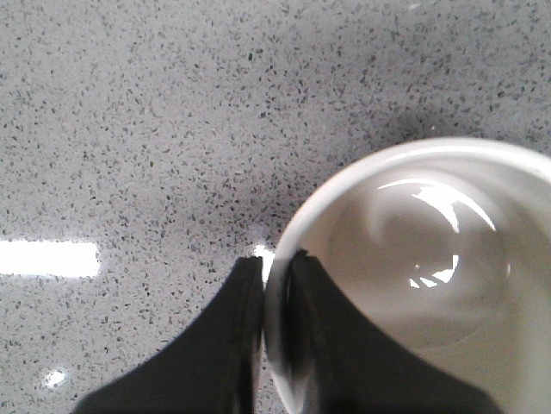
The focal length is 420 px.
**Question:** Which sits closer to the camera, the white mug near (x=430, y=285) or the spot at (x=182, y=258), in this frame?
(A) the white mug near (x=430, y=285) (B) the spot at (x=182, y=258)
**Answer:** (A) the white mug near (x=430, y=285)

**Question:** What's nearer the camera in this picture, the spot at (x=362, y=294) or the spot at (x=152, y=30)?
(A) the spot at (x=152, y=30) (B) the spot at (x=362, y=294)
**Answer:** (B) the spot at (x=362, y=294)

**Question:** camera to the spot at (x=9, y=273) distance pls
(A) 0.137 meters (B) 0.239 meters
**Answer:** (B) 0.239 meters

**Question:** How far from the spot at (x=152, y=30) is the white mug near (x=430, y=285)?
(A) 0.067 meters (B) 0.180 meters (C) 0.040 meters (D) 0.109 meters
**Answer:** (B) 0.180 meters

